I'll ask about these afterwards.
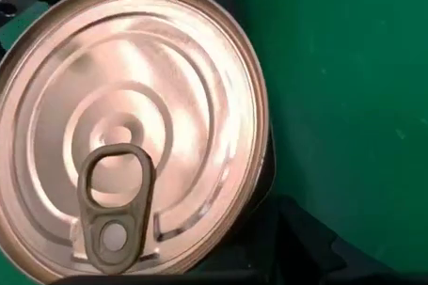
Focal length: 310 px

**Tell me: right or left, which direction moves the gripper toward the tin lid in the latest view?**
left

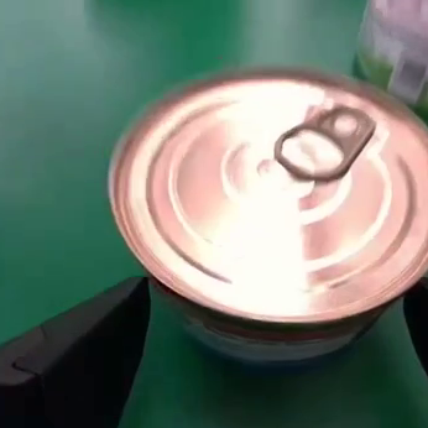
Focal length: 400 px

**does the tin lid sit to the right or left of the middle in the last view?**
right

